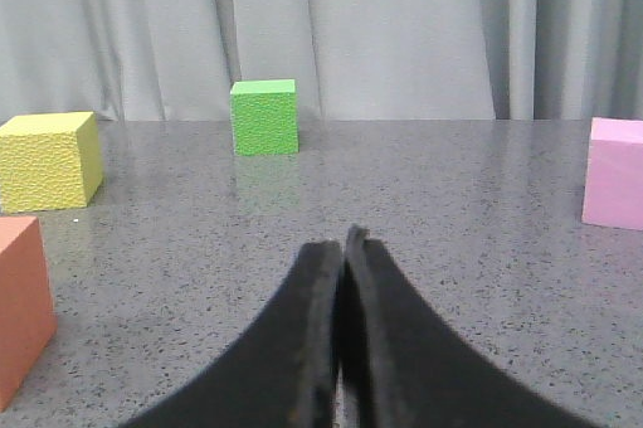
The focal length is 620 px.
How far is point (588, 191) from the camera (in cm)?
41.1
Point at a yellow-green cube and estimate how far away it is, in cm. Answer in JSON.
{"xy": [44, 154], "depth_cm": 45.4}
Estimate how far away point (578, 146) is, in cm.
59.0
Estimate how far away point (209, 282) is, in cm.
35.6
